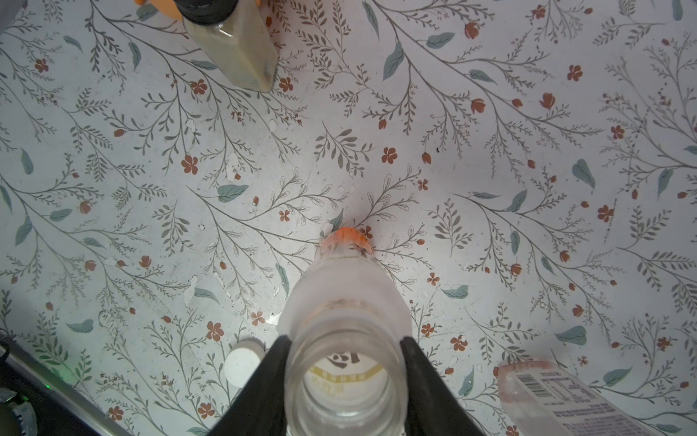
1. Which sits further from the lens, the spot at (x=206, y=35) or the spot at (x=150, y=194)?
spot at (x=150, y=194)
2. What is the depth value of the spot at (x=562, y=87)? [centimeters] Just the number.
26
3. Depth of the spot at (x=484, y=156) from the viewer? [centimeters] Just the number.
26
